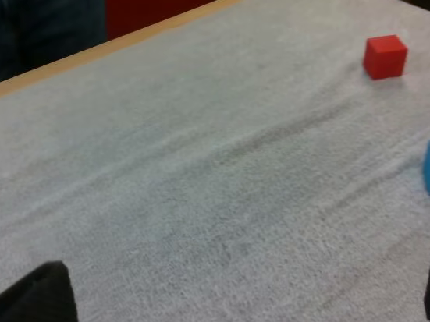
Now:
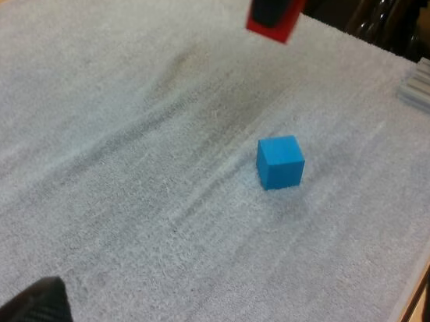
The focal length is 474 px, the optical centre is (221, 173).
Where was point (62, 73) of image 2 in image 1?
[236, 75]
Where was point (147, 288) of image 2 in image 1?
[288, 266]
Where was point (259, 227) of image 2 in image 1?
[419, 229]
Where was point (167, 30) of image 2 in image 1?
[341, 44]
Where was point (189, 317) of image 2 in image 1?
[328, 302]
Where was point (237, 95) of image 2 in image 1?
[409, 103]
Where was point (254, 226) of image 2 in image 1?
[412, 228]
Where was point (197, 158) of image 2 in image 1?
[357, 156]
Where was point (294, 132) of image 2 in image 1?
out of view
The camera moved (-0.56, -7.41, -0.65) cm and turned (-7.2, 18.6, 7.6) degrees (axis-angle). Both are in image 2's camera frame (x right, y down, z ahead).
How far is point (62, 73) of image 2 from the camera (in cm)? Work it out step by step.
Match in image 1: (236, 75)
Lens distortion: small
Corrected for the turn = (236, 75) rotated by (7.2, -18.6, -7.6) degrees = (57, 14)
Parallax in y = 14 − 73 = -59 px
Pixels from centre = 14 − 173 = -159 px
Depth = (focal length × move down − pixels from centre × move ahead) / parallax = (474 × (-7.41) − (-159) × (-0.65)) / (-59) = (-3512.34 − 103.35) / (-59) = -3615.69 / (-59) = 61.3 cm
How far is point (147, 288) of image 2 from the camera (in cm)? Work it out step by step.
Match in image 1: (288, 266)
Lens distortion: small
Corrected for the turn = (288, 266) rotated by (7.2, -18.6, -7.6) degrees = (141, 206)
Parallax in y = 206 − 288 = -82 px
Pixels from centre = 206 − 173 = 33 px
Depth = (focal length × move down − pixels from centre × move ahead) / parallax = (474 × (-7.41) − 33 × (-0.65)) / (-82) = (-3512.34 − (-21.45)) / (-82) = -3490.89 / (-82) = 42.6 cm
